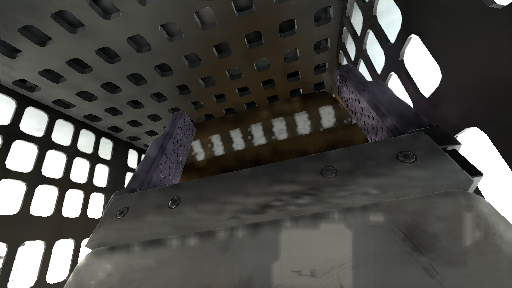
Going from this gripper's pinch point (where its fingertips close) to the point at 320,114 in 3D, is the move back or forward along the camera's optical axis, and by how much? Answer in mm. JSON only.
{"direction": "forward", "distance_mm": 31}

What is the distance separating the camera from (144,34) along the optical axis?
0.148 m

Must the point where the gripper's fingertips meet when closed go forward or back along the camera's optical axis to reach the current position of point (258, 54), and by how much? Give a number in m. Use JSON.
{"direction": "forward", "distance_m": 0.031}

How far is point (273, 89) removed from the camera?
22.7cm

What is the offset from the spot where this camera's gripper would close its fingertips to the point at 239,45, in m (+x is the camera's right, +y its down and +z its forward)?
(-0.016, -0.051, 0.019)

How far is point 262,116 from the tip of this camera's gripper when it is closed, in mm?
64

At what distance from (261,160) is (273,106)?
10.4cm

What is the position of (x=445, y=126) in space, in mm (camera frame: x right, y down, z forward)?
(76, -7, 81)

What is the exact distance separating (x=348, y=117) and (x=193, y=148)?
14.4 centimetres

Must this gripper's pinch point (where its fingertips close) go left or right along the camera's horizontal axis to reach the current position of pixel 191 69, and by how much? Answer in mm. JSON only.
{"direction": "left", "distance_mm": 61}

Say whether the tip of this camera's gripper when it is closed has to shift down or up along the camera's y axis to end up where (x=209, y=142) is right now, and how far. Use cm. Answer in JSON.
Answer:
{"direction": "down", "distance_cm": 3.0}

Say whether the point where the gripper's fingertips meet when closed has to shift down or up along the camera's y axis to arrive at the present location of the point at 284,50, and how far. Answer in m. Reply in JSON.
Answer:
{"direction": "up", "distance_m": 0.052}

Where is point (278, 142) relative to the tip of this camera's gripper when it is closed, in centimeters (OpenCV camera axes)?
(1.6, 3.0, 0.9)

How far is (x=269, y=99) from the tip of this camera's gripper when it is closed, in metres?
0.114

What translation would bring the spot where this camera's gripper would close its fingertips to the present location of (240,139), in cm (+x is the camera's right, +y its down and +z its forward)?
(-1.6, 2.7, 3.6)

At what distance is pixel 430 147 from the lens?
56 millimetres

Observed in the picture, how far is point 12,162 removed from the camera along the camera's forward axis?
307mm

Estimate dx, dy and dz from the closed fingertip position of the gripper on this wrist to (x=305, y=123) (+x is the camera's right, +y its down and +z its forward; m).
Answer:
(0.041, 0.014, 0.025)

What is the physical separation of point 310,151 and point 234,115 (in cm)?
13.0

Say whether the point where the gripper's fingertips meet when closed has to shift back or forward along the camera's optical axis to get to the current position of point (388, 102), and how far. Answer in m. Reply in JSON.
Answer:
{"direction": "back", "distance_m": 0.057}
